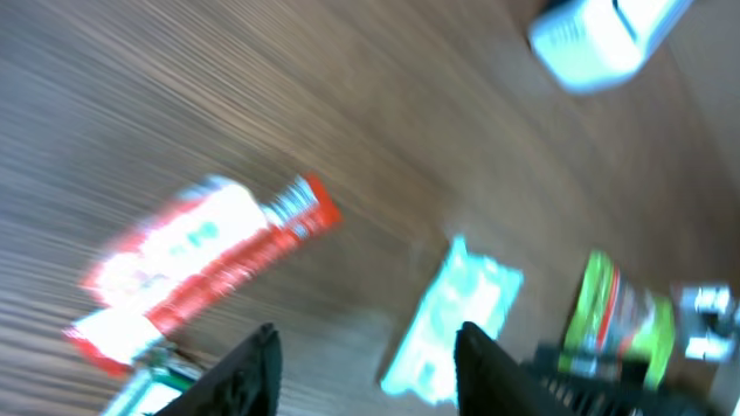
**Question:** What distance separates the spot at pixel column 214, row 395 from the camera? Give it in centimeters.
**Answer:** 6.0 centimeters from the camera.

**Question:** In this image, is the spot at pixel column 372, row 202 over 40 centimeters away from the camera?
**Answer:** No.

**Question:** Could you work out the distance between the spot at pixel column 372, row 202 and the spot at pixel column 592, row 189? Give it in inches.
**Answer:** Close to 11.4 inches.

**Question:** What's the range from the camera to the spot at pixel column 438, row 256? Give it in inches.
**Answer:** 12.3 inches, roughly.

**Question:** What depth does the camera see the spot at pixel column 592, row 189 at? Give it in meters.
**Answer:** The depth is 0.423 meters.

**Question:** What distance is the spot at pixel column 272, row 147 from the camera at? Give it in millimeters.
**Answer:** Somewhere near 233 millimeters.

